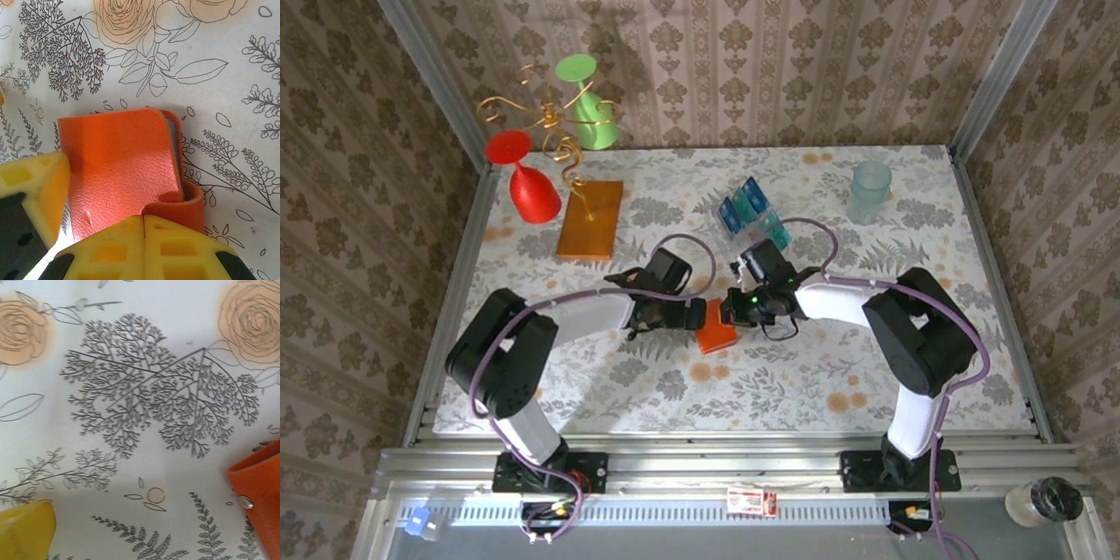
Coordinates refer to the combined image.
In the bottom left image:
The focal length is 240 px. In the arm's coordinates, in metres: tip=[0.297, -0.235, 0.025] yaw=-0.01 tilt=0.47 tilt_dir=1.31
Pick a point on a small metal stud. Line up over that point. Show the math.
Small metal stud: at (246, 502)
Going straight down, the gripper lands at: (168, 502)
Gap right in the image ≈ 0.033 m
Gap up in the image ≈ 0.001 m
Image right, in the arm's axes = (cos(yaw), sin(yaw)) = (cos(-0.01), sin(-0.01)) = (1.000, -0.010)
Image up, in the arm's axes = (-sin(yaw), cos(yaw)) = (0.010, 1.000)
Move = gap right × image right + gap up × image up = 0.033 × (1.000, -0.010) + 0.001 × (0.010, 1.000) = (0.033, 0.001) m
Target = tip + move = (0.297, -0.235) + (0.033, 0.001) = (0.330, -0.234) m
Distance to move = √(0.033² + 0.001²) = 0.033 m
Lined up before the move (within 0.02 m)? 0.033 ≥ 0.02, so no
